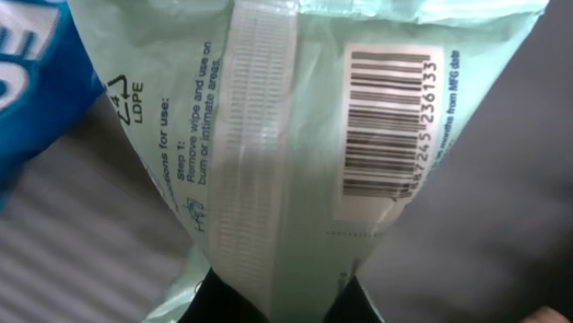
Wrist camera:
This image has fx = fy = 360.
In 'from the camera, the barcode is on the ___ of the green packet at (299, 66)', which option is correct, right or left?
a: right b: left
a

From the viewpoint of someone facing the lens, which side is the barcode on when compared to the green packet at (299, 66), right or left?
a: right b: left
b

